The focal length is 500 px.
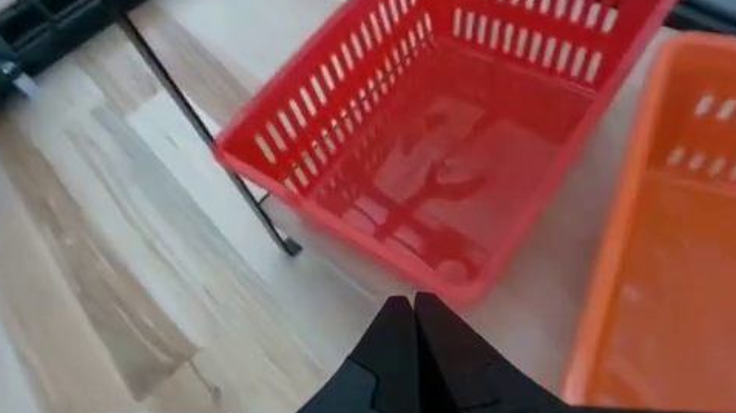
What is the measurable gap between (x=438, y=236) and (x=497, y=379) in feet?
0.613

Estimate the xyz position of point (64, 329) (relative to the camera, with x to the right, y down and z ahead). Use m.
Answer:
(-0.174, 0.070, 0.277)

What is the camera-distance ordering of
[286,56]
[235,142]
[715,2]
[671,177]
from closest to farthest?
[235,142]
[671,177]
[715,2]
[286,56]

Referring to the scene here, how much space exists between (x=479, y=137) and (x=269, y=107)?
0.119m

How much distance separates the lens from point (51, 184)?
336 mm

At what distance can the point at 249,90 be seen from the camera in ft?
1.144

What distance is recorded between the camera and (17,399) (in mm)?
259

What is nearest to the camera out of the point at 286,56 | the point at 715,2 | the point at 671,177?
the point at 671,177

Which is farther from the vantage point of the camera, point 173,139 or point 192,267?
point 173,139

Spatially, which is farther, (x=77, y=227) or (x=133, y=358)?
(x=77, y=227)

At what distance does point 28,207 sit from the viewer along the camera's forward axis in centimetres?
32.9

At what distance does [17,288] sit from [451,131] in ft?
0.902

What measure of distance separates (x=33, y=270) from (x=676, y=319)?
35.4 centimetres

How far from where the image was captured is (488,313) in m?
0.241

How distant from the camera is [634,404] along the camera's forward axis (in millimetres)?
208

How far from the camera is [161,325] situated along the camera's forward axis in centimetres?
26.8

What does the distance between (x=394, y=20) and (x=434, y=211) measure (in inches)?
3.75

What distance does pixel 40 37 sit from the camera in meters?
0.396

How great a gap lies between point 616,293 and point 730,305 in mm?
46

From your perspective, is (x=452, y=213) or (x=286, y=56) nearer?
(x=452, y=213)

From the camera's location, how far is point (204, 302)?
271 mm

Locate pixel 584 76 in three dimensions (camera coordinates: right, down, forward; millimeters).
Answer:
(108, -65, 256)

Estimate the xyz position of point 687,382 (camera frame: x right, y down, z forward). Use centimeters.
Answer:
(13.4, 7.4, 20.8)
